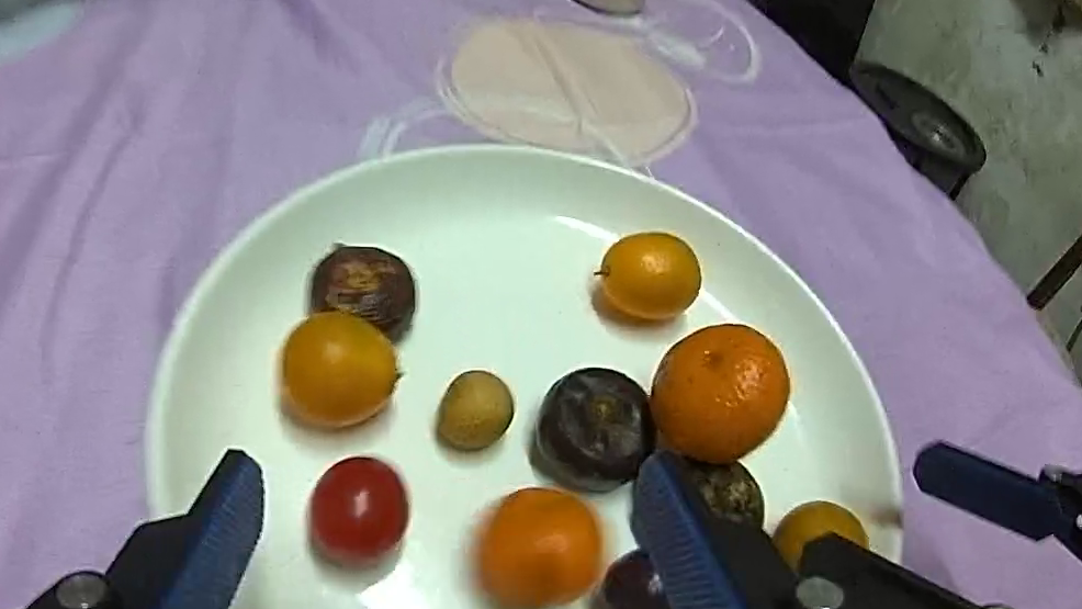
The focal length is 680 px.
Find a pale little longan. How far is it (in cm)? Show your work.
Location: (475, 412)
Edges: (465, 454), (486, 371)
Apparent size = √((486 − 465)² + (454 − 371)²) = 86 px
Real size ≈ 2.8 cm
Distance = focal length × real size / apparent size = 680 × 2.8 / 86 = 22.1 cm
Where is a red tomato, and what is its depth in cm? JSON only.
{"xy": [357, 510], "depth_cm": 17.6}
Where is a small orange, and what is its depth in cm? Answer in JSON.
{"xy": [541, 545], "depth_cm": 16.9}
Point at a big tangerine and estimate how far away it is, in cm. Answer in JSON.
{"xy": [719, 392], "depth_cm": 18.5}
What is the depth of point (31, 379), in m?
0.212
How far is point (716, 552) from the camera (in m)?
0.085
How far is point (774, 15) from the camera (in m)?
1.232
